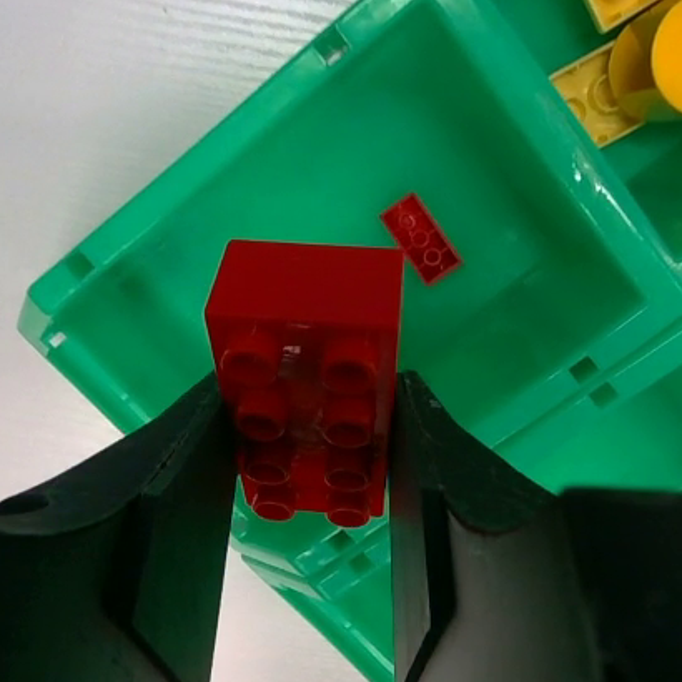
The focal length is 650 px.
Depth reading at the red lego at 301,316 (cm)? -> 10.7
